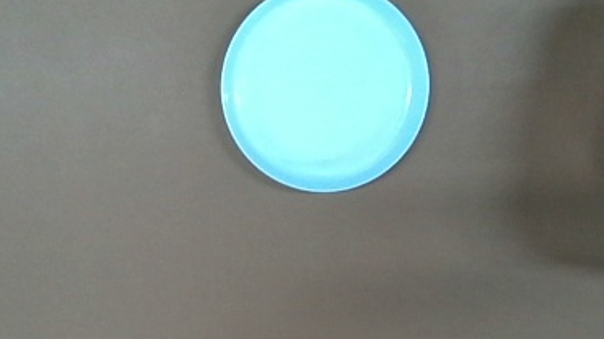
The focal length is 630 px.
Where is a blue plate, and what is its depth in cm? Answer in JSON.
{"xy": [325, 66], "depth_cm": 56.8}
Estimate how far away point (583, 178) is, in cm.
59.1
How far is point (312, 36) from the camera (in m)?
0.564
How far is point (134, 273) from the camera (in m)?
0.603
